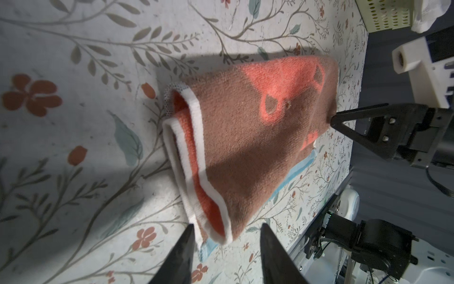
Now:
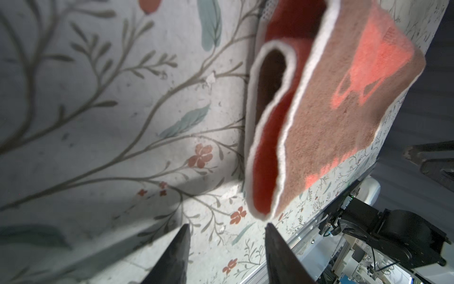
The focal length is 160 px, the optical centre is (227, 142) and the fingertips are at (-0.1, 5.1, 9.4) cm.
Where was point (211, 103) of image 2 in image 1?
[145, 196]
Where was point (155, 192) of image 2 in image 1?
[103, 282]
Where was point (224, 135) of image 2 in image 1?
[164, 214]
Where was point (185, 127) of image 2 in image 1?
[124, 222]
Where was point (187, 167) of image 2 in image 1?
[132, 251]
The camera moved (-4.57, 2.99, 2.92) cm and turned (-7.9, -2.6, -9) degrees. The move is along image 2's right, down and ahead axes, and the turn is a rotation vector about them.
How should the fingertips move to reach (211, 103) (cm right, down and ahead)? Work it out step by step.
Match in image 1: (145, 196)
Lens distortion: small
Corrected for the turn = (145, 196) rotated by (7.9, 2.6, 9) degrees = (151, 160)
Parallax in x = 151 - 211 = -60 px
Pixels from centre = 151 - 227 = -76 px
Depth = (focal length * move right - pixels from centre * move ahead) / parallax = (160 * (-4.57) - (-76) * 2.92) / (-60) = (-731.2 - (-221.92)) / (-60) = -509.28 / (-60) = 8.5 cm
Right of the camera ~ -0.8 cm
Down from the camera ~ -1.9 cm
From the fingertips = (right, down, depth) - fingertips = (-0.8, -1.9, 8.5) - (-0.1, 5.1, 9.4) = (-0.7, -7.0, -0.9) cm
If I closed now, would that point be between the fingertips? no
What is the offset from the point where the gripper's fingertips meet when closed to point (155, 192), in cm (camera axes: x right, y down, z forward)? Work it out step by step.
Match in image 1: (103, 282)
Lens distortion: small
Corrected for the turn = (103, 282) rotated by (7.9, 2.6, 9) degrees = (109, 226)
Parallax in x = 109 - 155 = -46 px
Pixels from centre = 109 - 227 = -118 px
Depth = (focal length * move right - pixels from centre * move ahead) / parallax = (160 * (-4.57) - (-118) * 2.92) / (-46) = (-731.2 - (-344.56)) / (-46) = -386.64 / (-46) = 8.4 cm
Right of the camera = (x - centre x) * depth / focal length = (155 - 227) * 8.4 / 160 = -3.8 cm
Down from the camera = (y - centre y) * depth / focal length = (192 - 142) * 8.4 / 160 = 2.6 cm
From the fingertips = (right, down, depth) - fingertips = (-3.8, 2.6, 8.4) - (-0.1, 5.1, 9.4) = (-3.7, -2.5, -1.0) cm
If I closed now, would that point be between the fingertips? no
